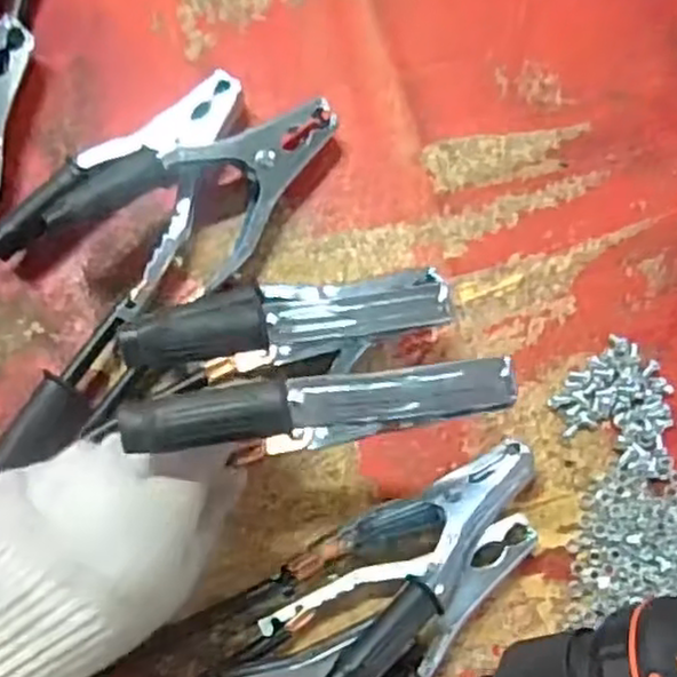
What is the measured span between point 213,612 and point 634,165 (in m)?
0.322

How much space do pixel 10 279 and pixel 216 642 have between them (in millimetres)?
218

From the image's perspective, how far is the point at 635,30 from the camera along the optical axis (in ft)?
1.531

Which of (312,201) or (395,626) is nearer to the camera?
(395,626)

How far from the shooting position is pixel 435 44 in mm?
473

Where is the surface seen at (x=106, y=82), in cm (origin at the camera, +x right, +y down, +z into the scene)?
(-12.3, -13.3, 47.8)

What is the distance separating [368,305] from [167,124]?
0.490ft

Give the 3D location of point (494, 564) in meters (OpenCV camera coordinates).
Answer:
(0.076, 0.110, 0.363)

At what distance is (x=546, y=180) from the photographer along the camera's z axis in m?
0.441

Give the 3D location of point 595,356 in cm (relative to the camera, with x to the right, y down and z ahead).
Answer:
(13.4, 1.1, 40.6)

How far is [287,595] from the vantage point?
0.373 meters

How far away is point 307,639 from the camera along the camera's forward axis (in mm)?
368

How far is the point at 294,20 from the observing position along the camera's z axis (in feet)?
1.578

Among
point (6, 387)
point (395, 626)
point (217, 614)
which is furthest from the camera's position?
point (6, 387)

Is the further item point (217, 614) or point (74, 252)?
point (74, 252)

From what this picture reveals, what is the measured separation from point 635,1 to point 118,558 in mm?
408

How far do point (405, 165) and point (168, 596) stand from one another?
262 millimetres

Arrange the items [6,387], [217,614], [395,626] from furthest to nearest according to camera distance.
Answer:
[6,387] → [217,614] → [395,626]

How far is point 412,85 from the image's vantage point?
1.523 feet

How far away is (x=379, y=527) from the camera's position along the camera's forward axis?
1.255 feet

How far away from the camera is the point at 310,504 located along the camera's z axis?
15.47 inches

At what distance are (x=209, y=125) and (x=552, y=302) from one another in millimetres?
200
